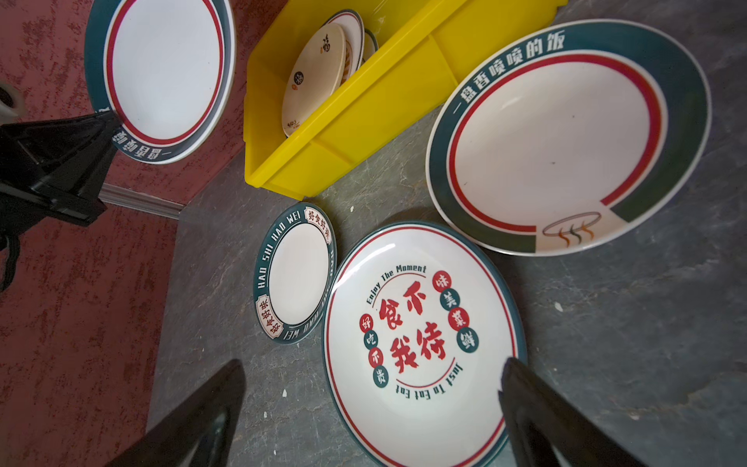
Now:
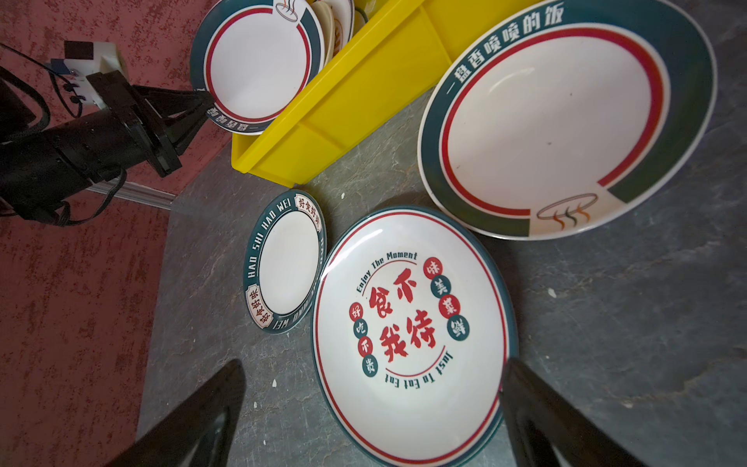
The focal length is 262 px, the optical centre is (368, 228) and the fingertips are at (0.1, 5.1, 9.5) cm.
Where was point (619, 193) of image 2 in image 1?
[621, 212]
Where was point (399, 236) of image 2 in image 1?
[408, 250]
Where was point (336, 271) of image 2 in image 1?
[347, 283]
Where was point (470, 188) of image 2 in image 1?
[477, 205]
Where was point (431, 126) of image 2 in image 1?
[438, 143]
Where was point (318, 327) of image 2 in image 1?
[329, 338]
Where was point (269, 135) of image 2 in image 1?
[283, 151]
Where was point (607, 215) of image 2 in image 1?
[610, 233]
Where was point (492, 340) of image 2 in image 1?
[501, 352]
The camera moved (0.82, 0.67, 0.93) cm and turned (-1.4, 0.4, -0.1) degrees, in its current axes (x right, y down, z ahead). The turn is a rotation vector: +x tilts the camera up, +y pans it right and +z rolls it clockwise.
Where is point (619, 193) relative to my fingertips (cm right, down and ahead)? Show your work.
In image 1: (621, 212)
Lens distortion: small
With the camera's turn undone = (621, 212) rotated by (1.4, -0.4, 0.1) degrees = (618, 206)
Disparity in y = 206 - 193 = 13 px
Pixels from centre = 206 - 228 = -22 px
Depth = (focal length * move down - pixels from centre * move ahead) / disparity = (262 * 0.67 - (-22) * 0.93) / 13 = (175.54 - (-20.46)) / 13 = 196 / 13 = 15.1 cm
Right of the camera = (x - centre x) * depth / focal length = (619 - 368) * 15.1 / 262 = 14.5 cm
Down from the camera = (y - centre y) * depth / focal length = (193 - 228) * 15.1 / 262 = -2.0 cm
Offset = (right, down, depth) - fingertips = (14.5, -2.0, 15.1) - (0.1, 5.1, 9.5) = (14.4, -7.1, 5.6) cm
Would closing now pinch that exact spot? no
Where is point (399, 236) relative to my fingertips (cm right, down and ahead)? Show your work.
In image 1: (408, 250)
Lens distortion: small
With the camera's turn undone = (408, 250) rotated by (1.4, -0.4, 0.1) degrees = (406, 244)
Disparity in y = 244 - 236 = 8 px, too small to triangulate
Estimated depth ~ 24.6 cm
Right of the camera = (x - centre x) * depth / focal length = (399 - 368) * 24.6 / 262 = 2.9 cm
Down from the camera = (y - centre y) * depth / focal length = (236 - 228) * 24.6 / 262 = 0.8 cm
Offset = (right, down, depth) - fingertips = (2.9, 0.8, 24.6) - (0.1, 5.1, 9.5) = (2.8, -4.3, 15.1) cm
Would closing now pinch that exact spot? no
